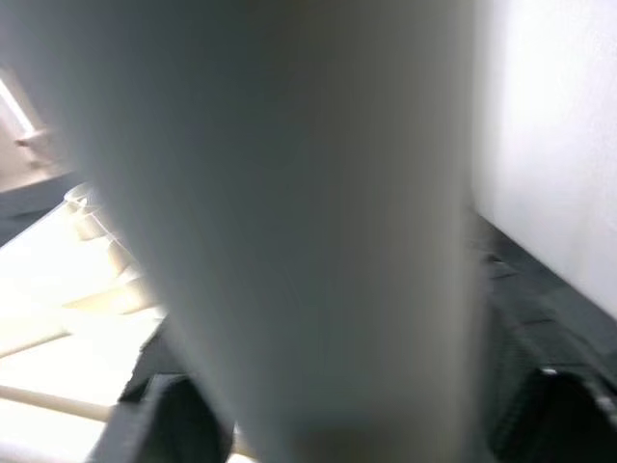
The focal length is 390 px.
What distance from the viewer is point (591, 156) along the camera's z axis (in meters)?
0.261

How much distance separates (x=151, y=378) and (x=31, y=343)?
320 millimetres

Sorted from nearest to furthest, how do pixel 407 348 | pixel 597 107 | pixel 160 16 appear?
pixel 160 16 < pixel 407 348 < pixel 597 107

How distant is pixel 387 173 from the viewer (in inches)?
1.73

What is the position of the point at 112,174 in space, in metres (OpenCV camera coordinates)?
(-0.022, -0.006, 0.045)

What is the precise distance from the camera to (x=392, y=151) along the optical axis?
43 mm

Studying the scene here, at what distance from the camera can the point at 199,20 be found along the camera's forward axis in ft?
0.118

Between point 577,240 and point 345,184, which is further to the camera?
point 577,240

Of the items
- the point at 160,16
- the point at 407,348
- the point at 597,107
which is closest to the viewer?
the point at 160,16

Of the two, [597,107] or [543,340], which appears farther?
[597,107]

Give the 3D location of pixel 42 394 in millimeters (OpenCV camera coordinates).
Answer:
(-176, 114, 262)

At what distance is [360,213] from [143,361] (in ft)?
0.148

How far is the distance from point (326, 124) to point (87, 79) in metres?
0.024

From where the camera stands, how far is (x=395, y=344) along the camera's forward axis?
57 mm

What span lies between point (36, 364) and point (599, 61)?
42.9cm

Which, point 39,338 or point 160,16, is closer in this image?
point 160,16

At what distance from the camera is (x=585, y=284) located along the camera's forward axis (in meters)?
0.285

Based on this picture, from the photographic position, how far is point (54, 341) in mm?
307

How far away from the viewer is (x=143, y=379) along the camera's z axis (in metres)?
0.062

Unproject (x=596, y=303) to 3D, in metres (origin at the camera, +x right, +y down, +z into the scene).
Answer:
(0.203, 0.055, 0.270)

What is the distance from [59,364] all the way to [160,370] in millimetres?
281

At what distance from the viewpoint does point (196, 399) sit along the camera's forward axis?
0.065 metres

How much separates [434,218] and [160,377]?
0.157 feet
